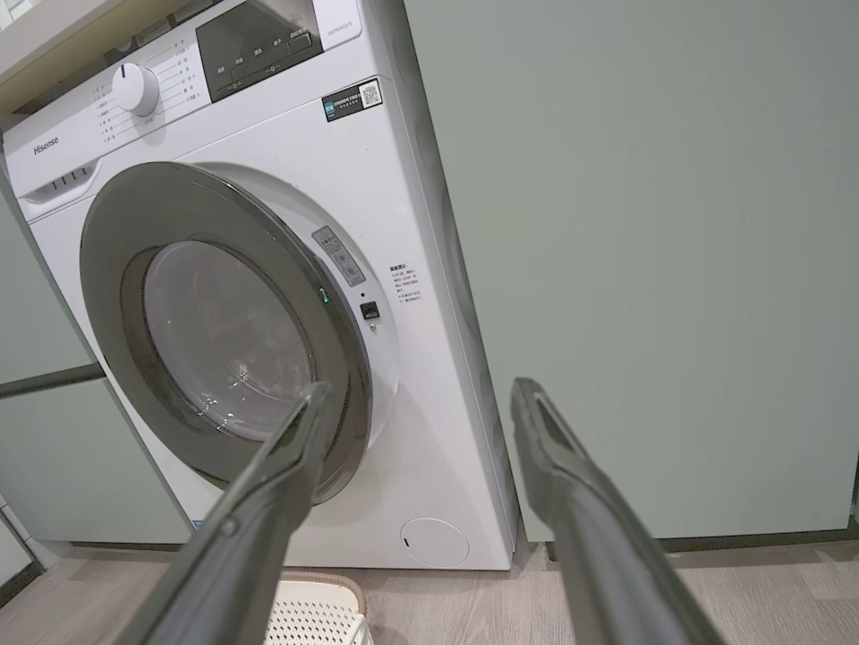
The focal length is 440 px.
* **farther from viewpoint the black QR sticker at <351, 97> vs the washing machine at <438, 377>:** washing machine
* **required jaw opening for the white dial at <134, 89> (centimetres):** 5.7
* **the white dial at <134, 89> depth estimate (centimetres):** 50.3
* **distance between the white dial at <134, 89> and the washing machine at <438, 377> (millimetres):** 506
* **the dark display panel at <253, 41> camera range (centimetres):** 47.5
